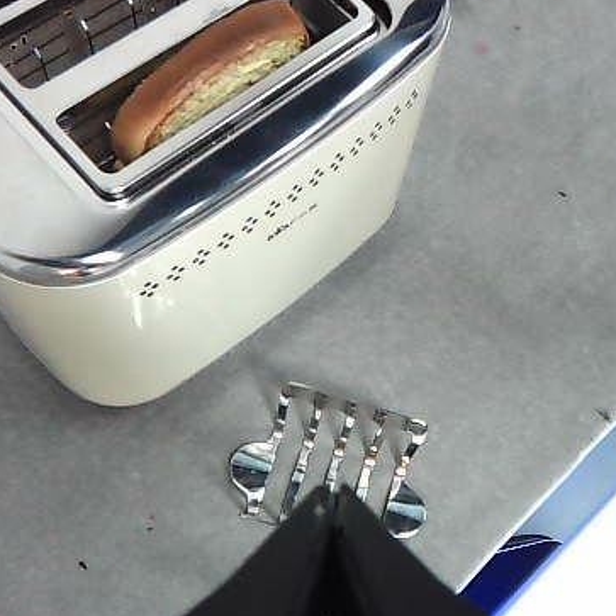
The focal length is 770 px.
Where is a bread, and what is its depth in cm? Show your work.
Location: (212, 73)
Edge pixels: (109, 133), (300, 11)
Size in pixels = √((300 − 109)² + (133 − 11)²) = 227 px
Real size ≈ 9.9 cm
Depth = focal length × real size ÷ size in pixels = 770 × 9.9 ÷ 227 = 33.6 cm
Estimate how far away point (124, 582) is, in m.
0.42
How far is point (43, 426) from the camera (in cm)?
44.7
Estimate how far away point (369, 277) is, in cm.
50.4
